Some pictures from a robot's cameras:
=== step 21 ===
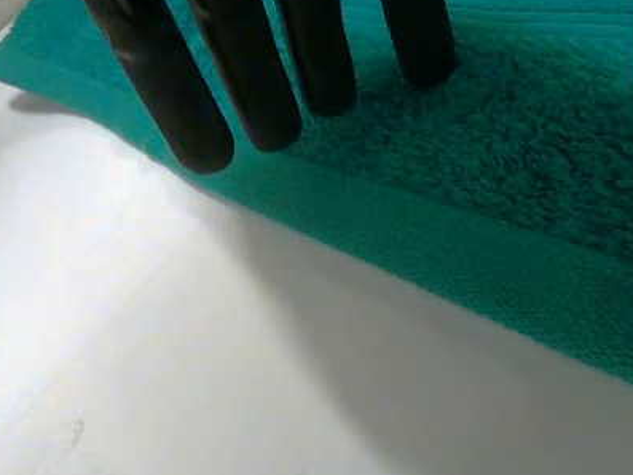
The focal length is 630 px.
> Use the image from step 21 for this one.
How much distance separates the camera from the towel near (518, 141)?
Its depth is about 13.7 cm.
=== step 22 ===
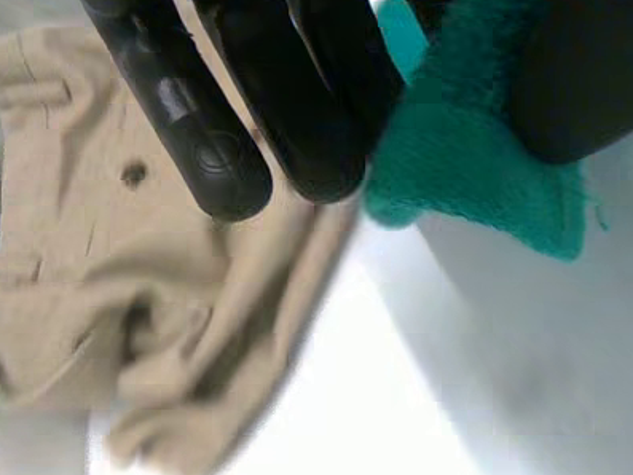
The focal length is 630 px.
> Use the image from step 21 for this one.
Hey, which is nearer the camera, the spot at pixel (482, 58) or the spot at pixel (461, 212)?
Looks like the spot at pixel (461, 212).
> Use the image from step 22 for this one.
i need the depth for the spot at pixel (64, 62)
41.2 cm, roughly.
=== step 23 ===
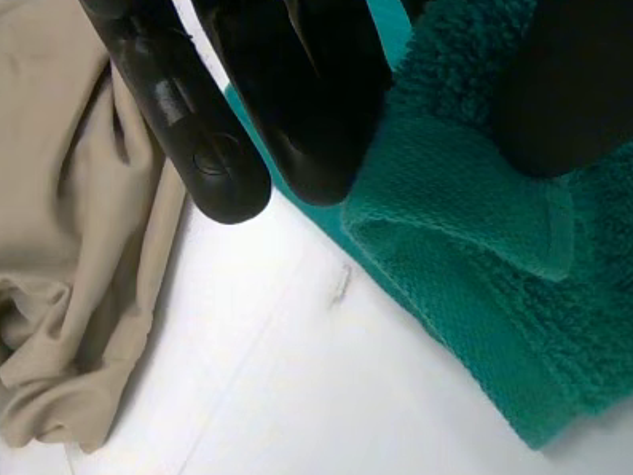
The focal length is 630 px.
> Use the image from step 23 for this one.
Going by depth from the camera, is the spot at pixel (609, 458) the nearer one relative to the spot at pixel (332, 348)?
Yep.
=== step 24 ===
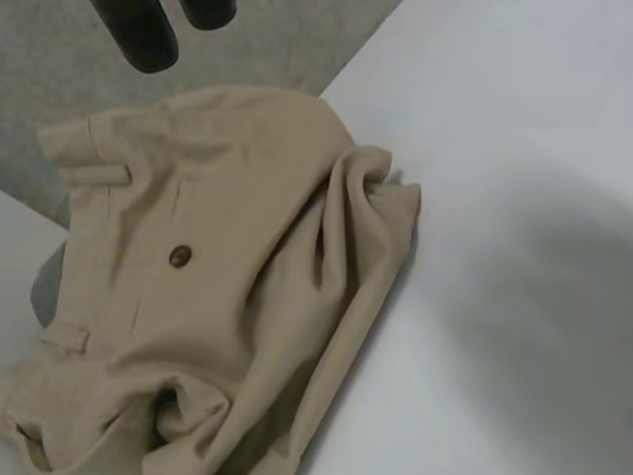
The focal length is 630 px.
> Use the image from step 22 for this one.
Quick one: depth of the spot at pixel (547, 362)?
The camera is 19.4 cm from the spot at pixel (547, 362).
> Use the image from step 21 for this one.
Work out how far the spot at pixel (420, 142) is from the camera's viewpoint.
Approximately 15.3 cm.
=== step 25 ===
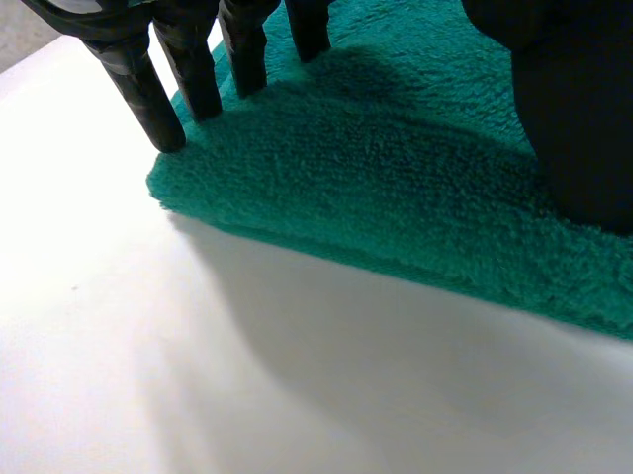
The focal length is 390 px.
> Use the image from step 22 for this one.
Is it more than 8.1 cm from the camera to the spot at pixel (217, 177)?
Yep.
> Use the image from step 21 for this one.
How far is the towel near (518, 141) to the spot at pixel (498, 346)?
Around 5.0 cm.
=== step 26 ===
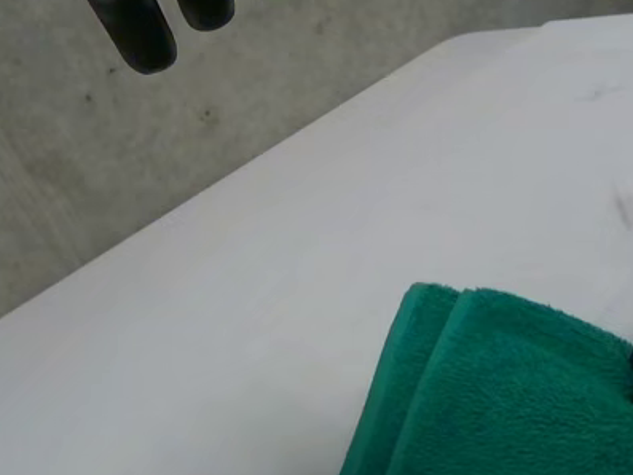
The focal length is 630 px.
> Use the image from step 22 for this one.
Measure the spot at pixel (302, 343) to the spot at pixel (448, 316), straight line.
Looks like 8.1 cm.
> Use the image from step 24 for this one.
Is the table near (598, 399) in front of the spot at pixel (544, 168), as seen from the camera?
Yep.
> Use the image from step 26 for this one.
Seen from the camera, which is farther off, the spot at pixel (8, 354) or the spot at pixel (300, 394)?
The farther one is the spot at pixel (8, 354).
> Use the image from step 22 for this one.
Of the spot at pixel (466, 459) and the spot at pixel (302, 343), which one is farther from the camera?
The more distant is the spot at pixel (302, 343).
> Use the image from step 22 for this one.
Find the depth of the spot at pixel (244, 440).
The spot at pixel (244, 440) sits about 29.1 cm away.
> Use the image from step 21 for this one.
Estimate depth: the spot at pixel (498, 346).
That's 11.2 cm.
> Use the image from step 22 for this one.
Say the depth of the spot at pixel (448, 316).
Depth: 23.6 cm.
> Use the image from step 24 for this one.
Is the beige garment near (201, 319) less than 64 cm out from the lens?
Yep.
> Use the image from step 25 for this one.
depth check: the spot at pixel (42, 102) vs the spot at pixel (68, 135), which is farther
Farther: the spot at pixel (42, 102)
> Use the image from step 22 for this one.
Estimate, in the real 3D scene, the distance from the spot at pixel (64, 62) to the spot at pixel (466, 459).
About 34.8 cm.
